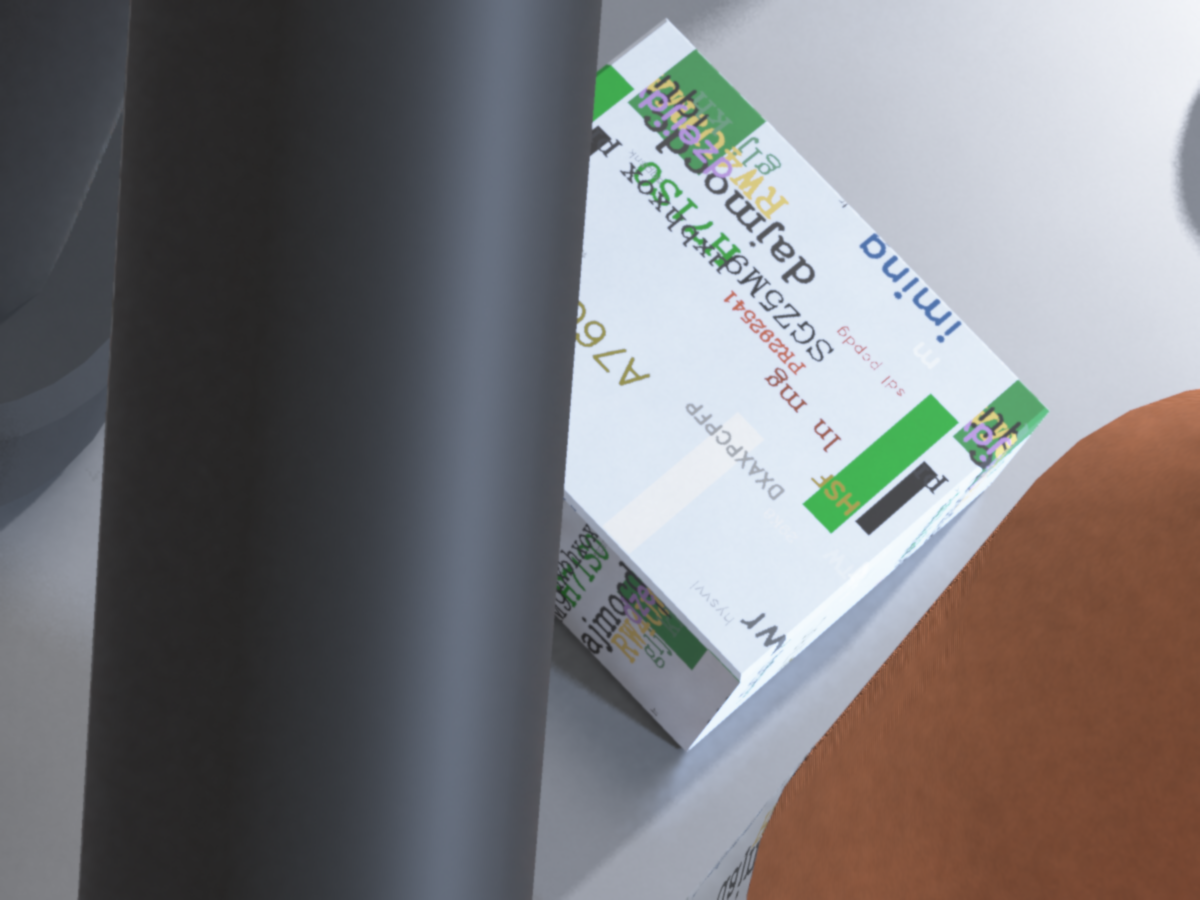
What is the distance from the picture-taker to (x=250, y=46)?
0.50m

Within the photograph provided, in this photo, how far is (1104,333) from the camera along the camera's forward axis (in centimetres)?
88.0

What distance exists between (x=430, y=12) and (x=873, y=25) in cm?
39.9

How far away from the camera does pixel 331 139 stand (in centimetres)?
50.1

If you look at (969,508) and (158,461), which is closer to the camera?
(158,461)

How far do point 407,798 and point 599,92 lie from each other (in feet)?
1.09

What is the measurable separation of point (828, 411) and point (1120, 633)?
10.48 inches

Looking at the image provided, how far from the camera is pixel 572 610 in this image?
824 mm

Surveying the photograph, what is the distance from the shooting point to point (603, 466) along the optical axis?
0.81 meters

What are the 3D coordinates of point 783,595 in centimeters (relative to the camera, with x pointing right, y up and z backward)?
(2.8, -2.2, -80.8)

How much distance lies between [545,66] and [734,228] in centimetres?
32.6

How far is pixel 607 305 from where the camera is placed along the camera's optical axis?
0.82 meters

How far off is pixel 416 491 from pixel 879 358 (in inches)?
12.84

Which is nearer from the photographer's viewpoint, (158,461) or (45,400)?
(158,461)

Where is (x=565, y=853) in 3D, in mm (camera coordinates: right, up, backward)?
(-5, -61, -812)

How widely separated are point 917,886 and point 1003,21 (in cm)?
33.7

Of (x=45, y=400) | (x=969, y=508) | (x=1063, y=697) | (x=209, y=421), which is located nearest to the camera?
(x=209, y=421)

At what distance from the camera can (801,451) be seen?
82.0 centimetres

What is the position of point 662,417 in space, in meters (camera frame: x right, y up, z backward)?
(0.010, 0.005, -0.815)

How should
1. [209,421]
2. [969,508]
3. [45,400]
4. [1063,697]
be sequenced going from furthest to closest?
[969,508]
[45,400]
[1063,697]
[209,421]

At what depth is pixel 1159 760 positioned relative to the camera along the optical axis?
1.817 ft

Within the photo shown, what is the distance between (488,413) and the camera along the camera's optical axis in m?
0.51

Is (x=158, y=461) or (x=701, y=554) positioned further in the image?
(x=701, y=554)
